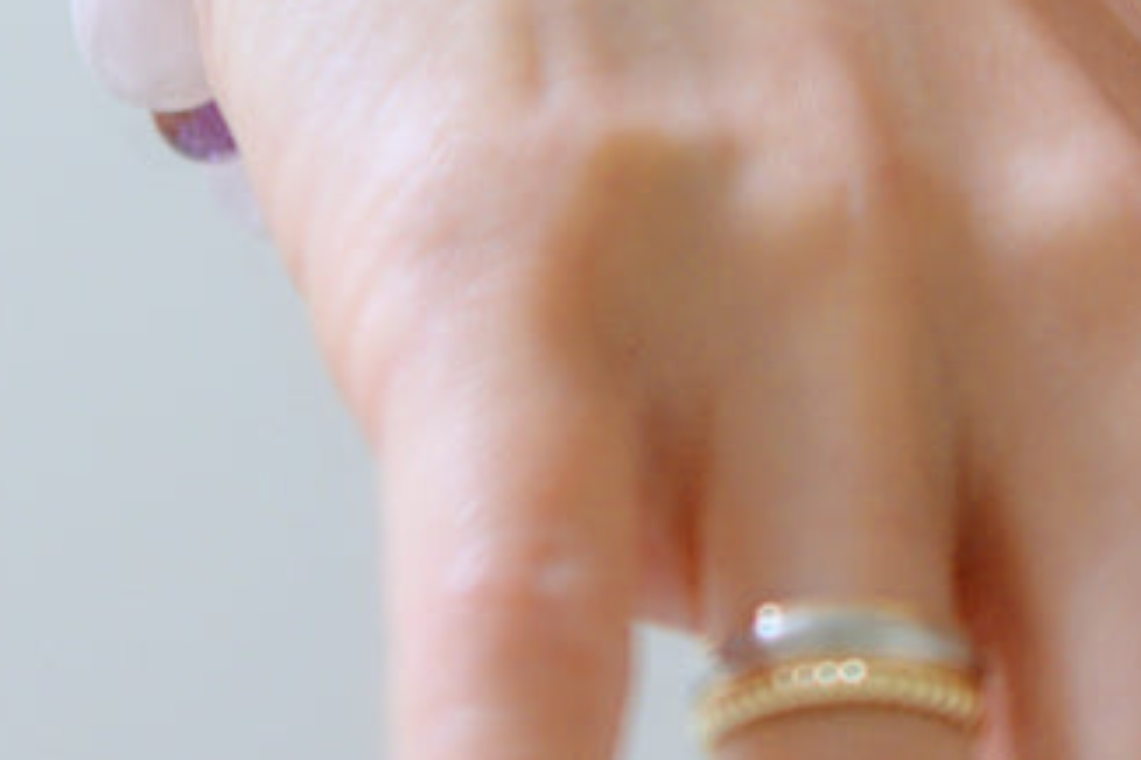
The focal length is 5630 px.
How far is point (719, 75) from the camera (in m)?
0.40
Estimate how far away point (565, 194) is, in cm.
39.1
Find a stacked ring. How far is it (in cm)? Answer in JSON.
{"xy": [834, 670], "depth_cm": 37.8}
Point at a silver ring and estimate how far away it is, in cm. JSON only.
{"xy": [834, 639], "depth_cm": 37.9}
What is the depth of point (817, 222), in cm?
39.3
